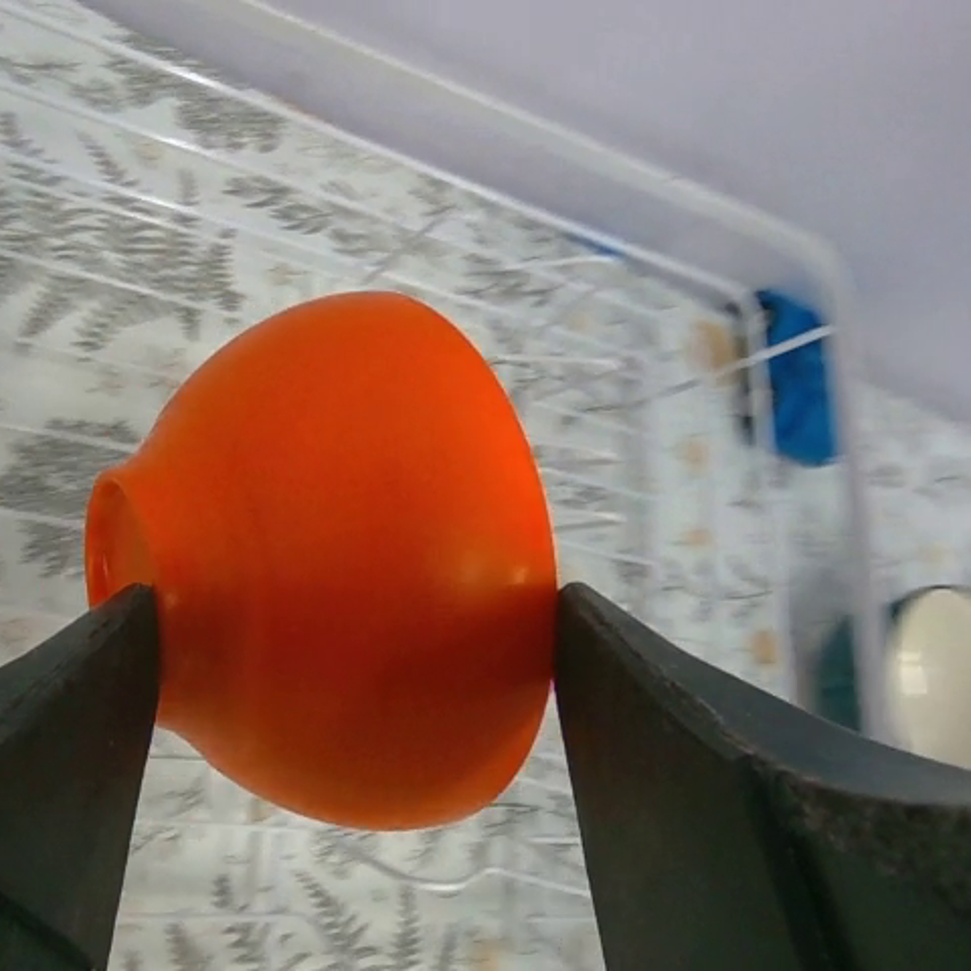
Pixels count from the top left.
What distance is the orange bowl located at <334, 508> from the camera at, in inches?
5.1in.
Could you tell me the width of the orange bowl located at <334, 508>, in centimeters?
6.9cm.
